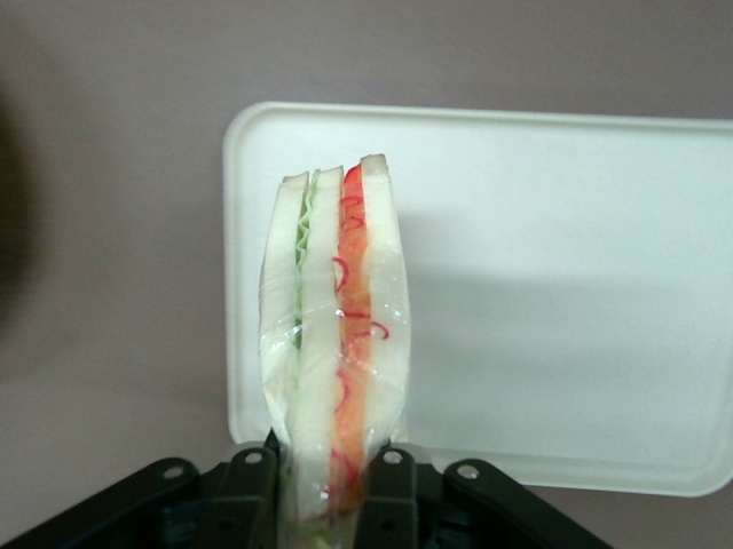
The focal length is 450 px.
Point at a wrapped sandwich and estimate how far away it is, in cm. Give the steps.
Location: (335, 332)
Edge pixels: (259, 351), (410, 351)
Size in the image = 410 - 259 = 151 px
Real size ~ 4.7 cm
Depth = focal length * real size / size in the image = 450 * 4.7 / 151 = 14.0 cm
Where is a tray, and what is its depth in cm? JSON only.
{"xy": [549, 286], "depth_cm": 31.4}
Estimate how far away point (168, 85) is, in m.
0.304
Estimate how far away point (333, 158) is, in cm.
30.5
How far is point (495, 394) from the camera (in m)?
0.333
